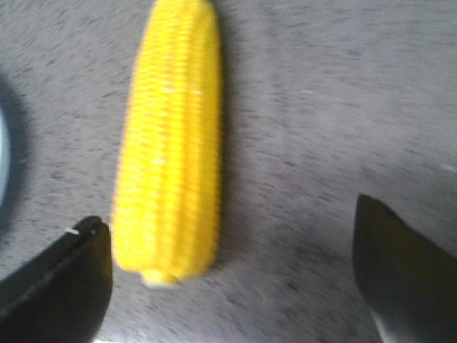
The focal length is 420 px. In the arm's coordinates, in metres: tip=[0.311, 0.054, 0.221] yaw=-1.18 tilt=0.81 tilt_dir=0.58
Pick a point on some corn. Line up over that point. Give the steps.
Corn: pixel (170, 130)
Going straight down, the gripper lands at: (280, 278)
Error right in the image ≈ -0.041 m
Error up in the image ≈ 0.063 m
Image right, in the arm's axes = (cos(yaw), sin(yaw)) = (cos(-1.18), sin(-1.18)) = (0.381, -0.925)
Image up, in the arm's axes = (-sin(yaw), cos(yaw)) = (0.925, 0.381)
Move = error right * image right + error up * image up = -0.041 * (0.381, -0.925) + 0.063 * (0.925, 0.381) = (0.043, 0.062) m
New position = tip + move = (0.311, 0.054) + (0.043, 0.062) = (0.354, 0.116) m
Length of the move = sqrt(0.043^2 + 0.062^2) = 0.075 m
Already lined up (within 0.02 m)? 0.075 >= 0.02, so no
